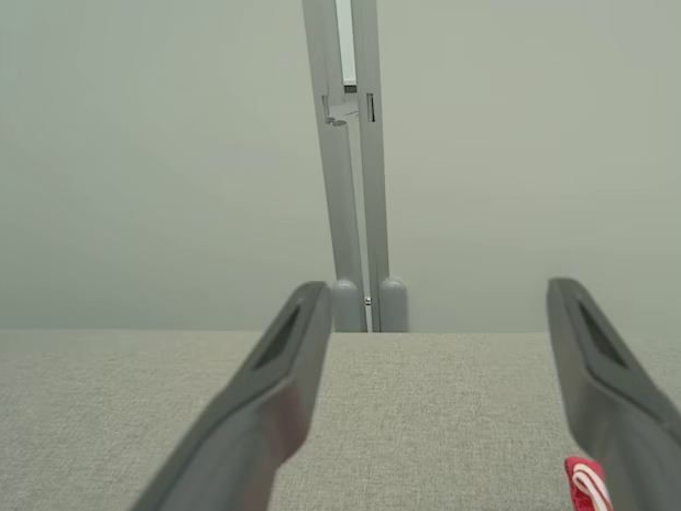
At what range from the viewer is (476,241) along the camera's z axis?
0.715 metres

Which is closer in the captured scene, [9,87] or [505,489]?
[505,489]

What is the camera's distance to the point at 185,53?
663 millimetres

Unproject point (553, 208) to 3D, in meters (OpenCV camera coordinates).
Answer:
(0.274, -0.060, 0.666)

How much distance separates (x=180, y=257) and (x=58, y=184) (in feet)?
0.592

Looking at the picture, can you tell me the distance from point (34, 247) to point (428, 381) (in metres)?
0.663

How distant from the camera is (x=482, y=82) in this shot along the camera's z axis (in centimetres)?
61.6

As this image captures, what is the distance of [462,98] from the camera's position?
63.1cm

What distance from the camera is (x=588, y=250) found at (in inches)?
26.77

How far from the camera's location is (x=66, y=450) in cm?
37.8

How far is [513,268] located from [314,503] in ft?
1.607

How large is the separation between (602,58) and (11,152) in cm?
74.7

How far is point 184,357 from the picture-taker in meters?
0.471

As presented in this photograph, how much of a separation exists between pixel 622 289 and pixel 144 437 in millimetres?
602

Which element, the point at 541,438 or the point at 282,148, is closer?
the point at 541,438

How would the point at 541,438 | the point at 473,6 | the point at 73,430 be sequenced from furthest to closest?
the point at 473,6
the point at 73,430
the point at 541,438

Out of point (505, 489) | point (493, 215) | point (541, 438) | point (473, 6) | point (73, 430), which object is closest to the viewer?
point (505, 489)

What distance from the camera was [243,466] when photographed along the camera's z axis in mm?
75

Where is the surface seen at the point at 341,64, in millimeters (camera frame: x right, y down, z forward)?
(4, -225, 644)

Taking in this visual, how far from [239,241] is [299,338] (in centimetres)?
69.6

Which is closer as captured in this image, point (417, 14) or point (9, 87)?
point (417, 14)

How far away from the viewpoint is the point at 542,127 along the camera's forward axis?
62.3 cm

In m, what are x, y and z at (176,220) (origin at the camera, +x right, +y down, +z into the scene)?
(-0.218, -0.048, 0.777)
